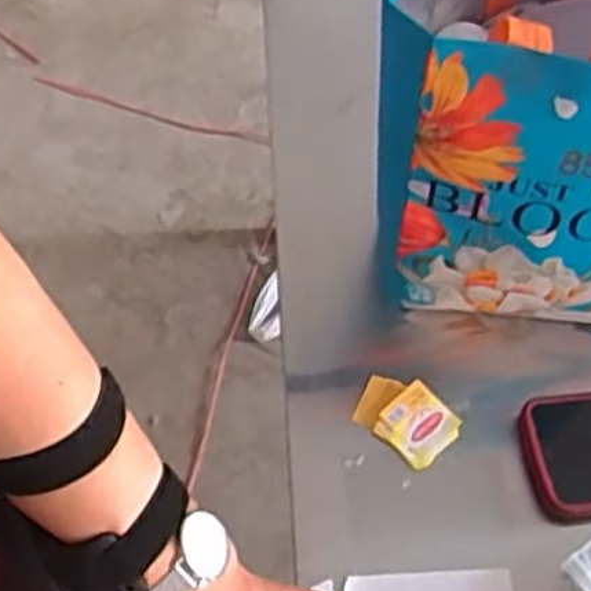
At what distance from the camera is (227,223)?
135.6 cm

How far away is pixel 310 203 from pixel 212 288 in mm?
557

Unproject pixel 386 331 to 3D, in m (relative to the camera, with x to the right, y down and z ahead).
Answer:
(0.073, 0.029, 0.734)

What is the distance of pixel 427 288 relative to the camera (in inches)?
26.34

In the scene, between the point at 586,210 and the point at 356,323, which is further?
the point at 356,323

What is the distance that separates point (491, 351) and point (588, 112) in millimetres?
258

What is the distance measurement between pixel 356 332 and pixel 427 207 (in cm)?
16.2

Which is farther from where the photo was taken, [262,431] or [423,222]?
[262,431]

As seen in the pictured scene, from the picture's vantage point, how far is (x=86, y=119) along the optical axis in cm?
145.8

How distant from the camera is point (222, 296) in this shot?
1279mm

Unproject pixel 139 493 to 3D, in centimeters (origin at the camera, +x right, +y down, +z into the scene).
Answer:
(-7.0, 8.9, 40.6)

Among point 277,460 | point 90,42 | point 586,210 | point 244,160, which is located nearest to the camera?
point 586,210

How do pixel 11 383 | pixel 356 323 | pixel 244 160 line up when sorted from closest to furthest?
pixel 11 383, pixel 356 323, pixel 244 160

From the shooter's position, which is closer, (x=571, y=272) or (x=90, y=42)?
(x=571, y=272)

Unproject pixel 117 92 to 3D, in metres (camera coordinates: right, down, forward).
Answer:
(-0.293, -0.334, 1.481)

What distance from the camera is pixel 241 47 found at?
1547mm

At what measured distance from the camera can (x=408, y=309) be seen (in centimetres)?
69.3

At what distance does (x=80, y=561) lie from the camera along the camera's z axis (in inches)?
15.81

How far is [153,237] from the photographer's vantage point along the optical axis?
4.360 ft

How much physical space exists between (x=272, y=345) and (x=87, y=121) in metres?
0.511

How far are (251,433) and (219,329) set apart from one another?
16.2 cm

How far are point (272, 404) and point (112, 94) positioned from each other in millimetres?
615

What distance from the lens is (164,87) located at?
1491 millimetres
